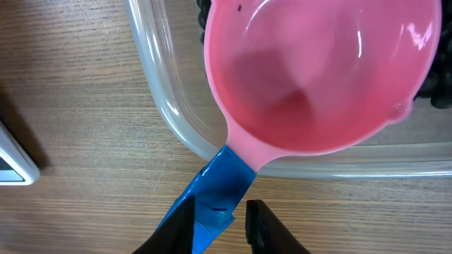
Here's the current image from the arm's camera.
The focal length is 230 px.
lateral gap from the jaws to the scale located at x=19, y=170	7.2 in left
fingertip-to-blue handle located at x=219, y=186 distance	0.4 in
the pink scoop located at x=318, y=63 fingertip range	3.4 in
forward reach from fingertips to the scale located at x=19, y=170	3.7 in
